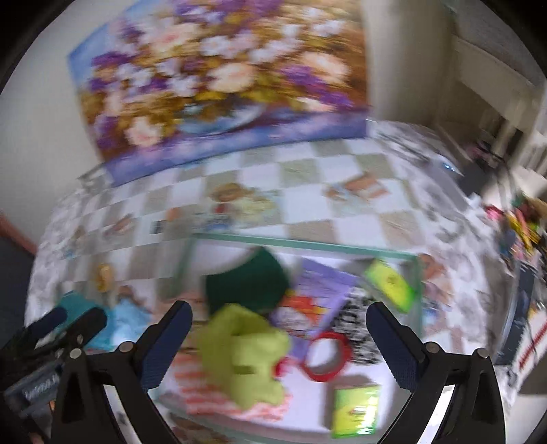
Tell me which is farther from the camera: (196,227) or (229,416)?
(196,227)

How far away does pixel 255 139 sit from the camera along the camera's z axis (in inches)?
13.95

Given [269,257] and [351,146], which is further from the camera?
[351,146]

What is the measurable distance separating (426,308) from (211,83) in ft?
1.527

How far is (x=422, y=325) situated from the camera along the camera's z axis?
0.177 m

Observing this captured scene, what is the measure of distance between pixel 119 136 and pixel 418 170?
59.2cm

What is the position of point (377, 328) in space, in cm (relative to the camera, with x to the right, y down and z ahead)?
(4.9, 4.3, 8.8)

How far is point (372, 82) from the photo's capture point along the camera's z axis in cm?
32.2

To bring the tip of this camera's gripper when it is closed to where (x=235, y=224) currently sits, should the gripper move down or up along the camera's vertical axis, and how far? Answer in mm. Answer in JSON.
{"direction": "up", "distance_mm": 59}

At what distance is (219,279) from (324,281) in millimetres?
113

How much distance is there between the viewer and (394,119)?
0.387m

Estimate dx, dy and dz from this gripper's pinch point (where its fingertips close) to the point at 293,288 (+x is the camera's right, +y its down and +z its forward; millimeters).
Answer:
(15, 11, 76)

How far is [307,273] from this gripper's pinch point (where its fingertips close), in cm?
9.1

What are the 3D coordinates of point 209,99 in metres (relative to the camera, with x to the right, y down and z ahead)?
(-0.117, -0.245, 0.291)

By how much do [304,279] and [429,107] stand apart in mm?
540

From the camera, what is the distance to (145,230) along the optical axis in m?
0.314

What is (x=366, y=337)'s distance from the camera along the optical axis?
0.176 meters

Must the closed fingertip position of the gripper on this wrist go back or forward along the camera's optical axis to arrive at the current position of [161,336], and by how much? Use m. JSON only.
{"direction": "back", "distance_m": 0.057}

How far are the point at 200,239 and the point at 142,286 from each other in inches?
4.90

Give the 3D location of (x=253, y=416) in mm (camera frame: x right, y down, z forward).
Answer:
(-24, 181, 159)

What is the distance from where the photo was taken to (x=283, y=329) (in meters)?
0.189

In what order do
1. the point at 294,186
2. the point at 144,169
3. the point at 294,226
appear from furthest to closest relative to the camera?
the point at 144,169 → the point at 294,186 → the point at 294,226

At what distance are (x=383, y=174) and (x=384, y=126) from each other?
0.561 ft

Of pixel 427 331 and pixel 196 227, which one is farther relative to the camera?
pixel 196 227

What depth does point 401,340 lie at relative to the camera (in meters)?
0.068

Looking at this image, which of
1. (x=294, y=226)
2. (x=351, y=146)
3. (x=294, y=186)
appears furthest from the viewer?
(x=351, y=146)

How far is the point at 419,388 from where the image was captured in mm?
43
